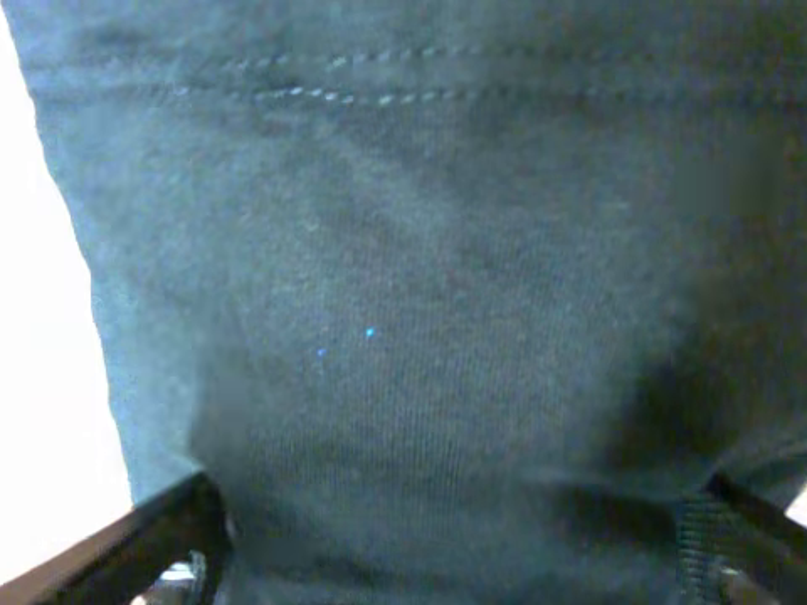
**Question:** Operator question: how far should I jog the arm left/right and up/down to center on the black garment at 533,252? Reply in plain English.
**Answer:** Lining the jaws up with the black garment at 533,252 requires a translation of 1.1 centimetres to the right and 4.6 centimetres up.

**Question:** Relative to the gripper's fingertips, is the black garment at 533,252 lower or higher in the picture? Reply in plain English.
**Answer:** In the picture, the black garment at 533,252 appears higher than the gripper's fingertips.

